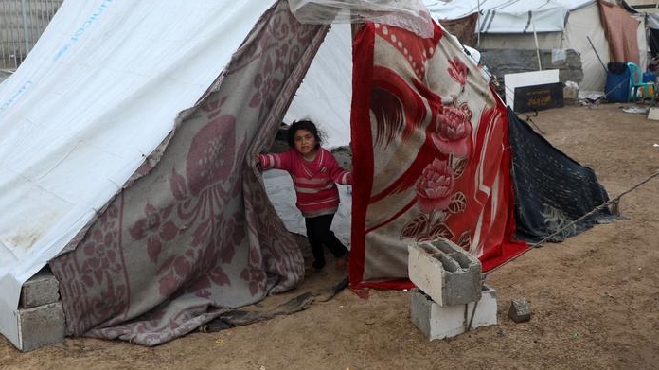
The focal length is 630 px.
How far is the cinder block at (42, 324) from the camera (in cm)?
333.2
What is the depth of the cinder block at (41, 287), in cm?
330.5
